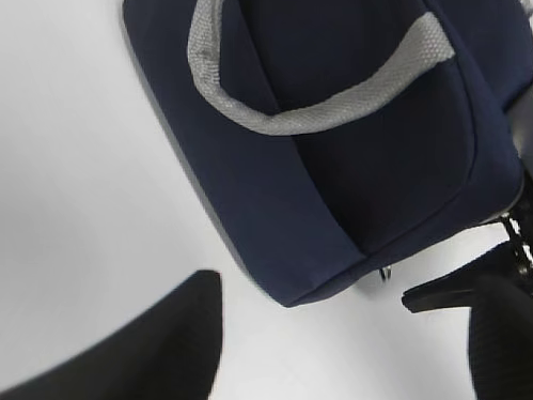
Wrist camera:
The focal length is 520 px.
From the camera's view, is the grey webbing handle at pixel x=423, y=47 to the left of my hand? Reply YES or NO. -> NO
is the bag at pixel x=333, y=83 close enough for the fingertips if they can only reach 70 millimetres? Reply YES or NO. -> NO
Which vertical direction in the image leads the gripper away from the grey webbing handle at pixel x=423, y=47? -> down
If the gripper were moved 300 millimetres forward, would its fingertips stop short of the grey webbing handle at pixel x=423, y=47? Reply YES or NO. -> NO
